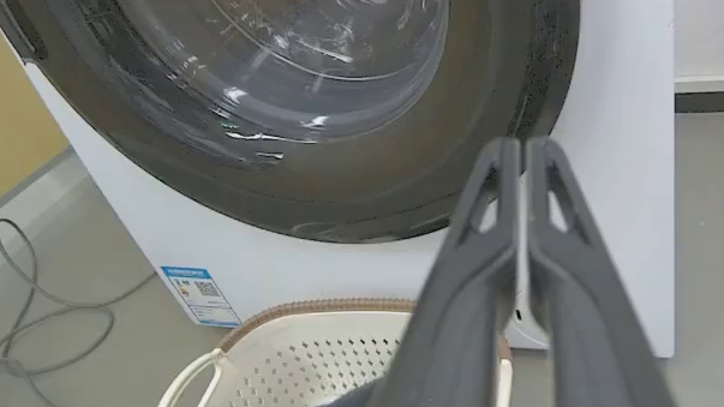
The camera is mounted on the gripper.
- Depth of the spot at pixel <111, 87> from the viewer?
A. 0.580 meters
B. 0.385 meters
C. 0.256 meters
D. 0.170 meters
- A
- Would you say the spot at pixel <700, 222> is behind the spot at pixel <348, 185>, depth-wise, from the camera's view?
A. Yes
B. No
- A
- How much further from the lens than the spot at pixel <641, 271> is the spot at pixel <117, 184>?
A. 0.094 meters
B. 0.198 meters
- B
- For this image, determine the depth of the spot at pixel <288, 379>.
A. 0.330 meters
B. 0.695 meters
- B
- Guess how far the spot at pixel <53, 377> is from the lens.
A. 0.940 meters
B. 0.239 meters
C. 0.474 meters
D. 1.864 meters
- A
